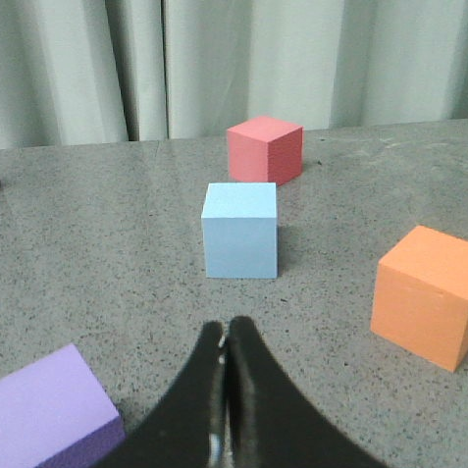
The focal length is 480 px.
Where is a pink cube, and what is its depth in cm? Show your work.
Position in the image: (263, 144)
Endpoints: (229, 149), (301, 151)
Apparent size = sqrt((301 - 229)**2 + (151 - 149)**2) = 72 px
Physical size ~ 8.3 cm
Distance = focal length * physical size / apparent size = 480 * 8.3 / 72 = 55.3 cm
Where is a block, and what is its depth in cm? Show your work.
Position in the image: (436, 279)
Endpoints: (411, 351), (451, 237)
Apparent size = sqrt((451 - 411)**2 + (351 - 237)**2) = 121 px
Physical size ~ 8.3 cm
Distance = focal length * physical size / apparent size = 480 * 8.3 / 121 = 32.9 cm
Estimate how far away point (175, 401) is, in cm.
8.0
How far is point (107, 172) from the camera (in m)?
0.599
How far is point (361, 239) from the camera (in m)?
0.451
